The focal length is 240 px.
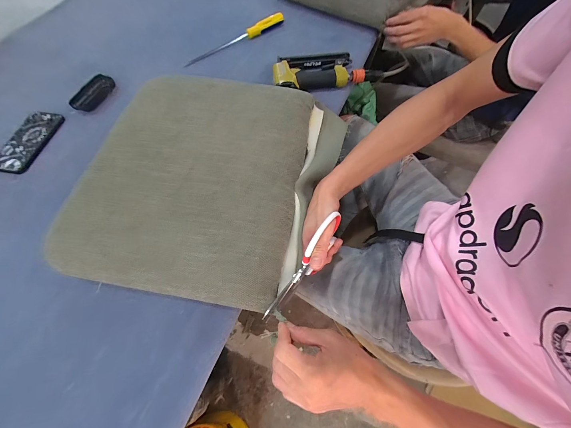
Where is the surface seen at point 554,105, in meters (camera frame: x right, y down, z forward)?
(0.256, -0.104, 0.228)

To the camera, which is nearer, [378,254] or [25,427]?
[25,427]

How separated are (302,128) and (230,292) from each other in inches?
13.13

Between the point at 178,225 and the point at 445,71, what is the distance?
1117 mm

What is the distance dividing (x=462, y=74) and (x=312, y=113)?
0.254 meters

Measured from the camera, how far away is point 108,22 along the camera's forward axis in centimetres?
93.2

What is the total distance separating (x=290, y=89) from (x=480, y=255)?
44.5cm

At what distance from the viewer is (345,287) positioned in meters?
0.454

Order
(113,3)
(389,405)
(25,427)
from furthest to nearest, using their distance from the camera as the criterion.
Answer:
(113,3)
(25,427)
(389,405)

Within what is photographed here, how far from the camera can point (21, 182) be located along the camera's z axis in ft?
1.627

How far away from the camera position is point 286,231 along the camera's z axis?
15.30 inches

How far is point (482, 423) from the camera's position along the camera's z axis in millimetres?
270

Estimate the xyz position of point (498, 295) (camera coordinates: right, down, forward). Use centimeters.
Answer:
(23.8, 9.2, 26.9)

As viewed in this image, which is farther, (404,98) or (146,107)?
(404,98)

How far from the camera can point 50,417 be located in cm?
32.0

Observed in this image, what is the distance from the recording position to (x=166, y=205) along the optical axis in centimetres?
38.3

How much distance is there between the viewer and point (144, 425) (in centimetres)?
31.8

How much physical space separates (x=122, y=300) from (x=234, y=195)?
24.0 cm

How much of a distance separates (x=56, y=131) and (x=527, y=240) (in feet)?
2.797

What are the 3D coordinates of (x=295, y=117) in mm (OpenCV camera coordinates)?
(20, -190, 474)

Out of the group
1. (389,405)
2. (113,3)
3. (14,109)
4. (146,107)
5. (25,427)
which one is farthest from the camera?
(113,3)

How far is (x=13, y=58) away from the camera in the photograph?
0.688 meters
